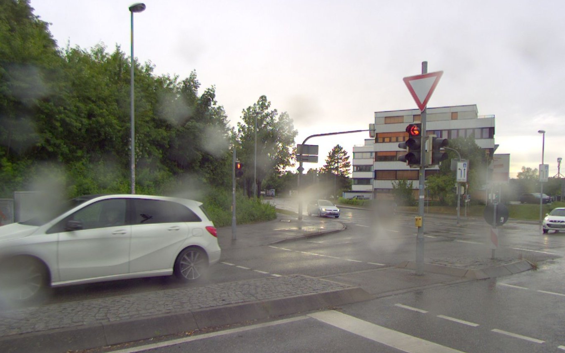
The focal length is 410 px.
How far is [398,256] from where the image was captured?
1104 centimetres

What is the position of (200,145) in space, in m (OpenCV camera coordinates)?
(-4.83, -1.75, 24.20)

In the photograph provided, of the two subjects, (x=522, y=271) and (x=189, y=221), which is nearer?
(x=189, y=221)

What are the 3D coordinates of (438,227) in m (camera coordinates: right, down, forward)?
(4.05, 1.29, 10.77)

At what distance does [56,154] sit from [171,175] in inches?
299

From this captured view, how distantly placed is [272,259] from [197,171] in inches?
609

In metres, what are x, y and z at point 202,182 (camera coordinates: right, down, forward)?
(-4.66, 0.35, 23.71)

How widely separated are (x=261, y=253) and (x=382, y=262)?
11.3 feet

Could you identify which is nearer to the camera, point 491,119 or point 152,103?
point 152,103

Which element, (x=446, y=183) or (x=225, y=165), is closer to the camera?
(x=225, y=165)

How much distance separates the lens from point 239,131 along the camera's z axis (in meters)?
60.6

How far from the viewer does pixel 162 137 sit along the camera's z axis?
21637mm

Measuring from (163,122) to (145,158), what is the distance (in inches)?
94.3

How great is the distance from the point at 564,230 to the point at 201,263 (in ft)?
83.3

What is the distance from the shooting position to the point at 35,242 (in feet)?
19.5

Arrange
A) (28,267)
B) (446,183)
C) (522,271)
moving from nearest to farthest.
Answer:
(28,267) < (522,271) < (446,183)

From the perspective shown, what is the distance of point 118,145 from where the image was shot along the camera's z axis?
18.6 meters

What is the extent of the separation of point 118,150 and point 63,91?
4.13 m

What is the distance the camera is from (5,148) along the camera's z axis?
14259mm

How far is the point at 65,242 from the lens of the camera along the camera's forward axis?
19.6 ft

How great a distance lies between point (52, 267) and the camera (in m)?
5.86

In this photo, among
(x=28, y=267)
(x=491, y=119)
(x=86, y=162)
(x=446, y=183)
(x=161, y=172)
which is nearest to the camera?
(x=28, y=267)

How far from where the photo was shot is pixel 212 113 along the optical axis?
78.8ft
